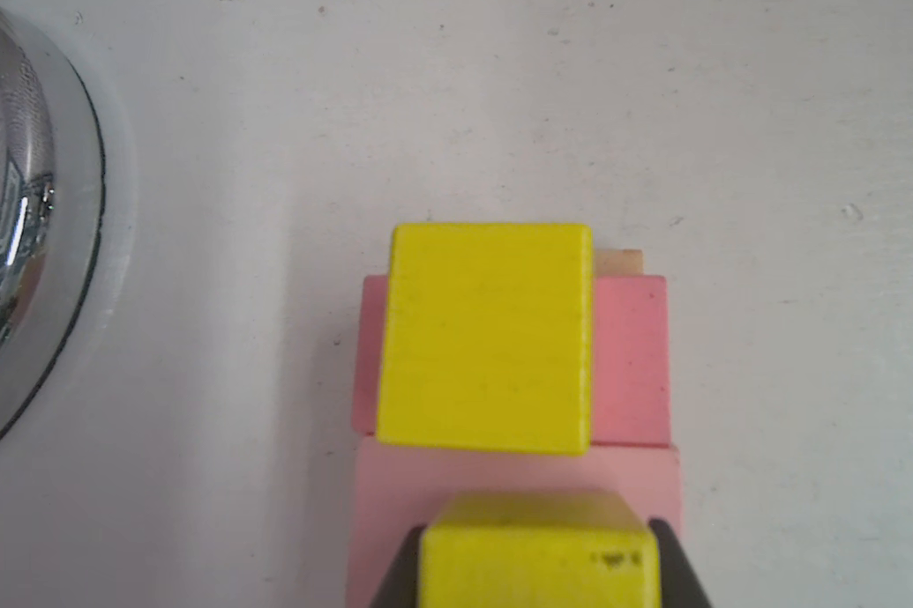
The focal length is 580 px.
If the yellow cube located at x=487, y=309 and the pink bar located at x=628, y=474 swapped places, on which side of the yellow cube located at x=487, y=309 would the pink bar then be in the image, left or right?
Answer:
Left.
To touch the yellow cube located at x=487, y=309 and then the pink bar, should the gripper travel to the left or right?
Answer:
Right.
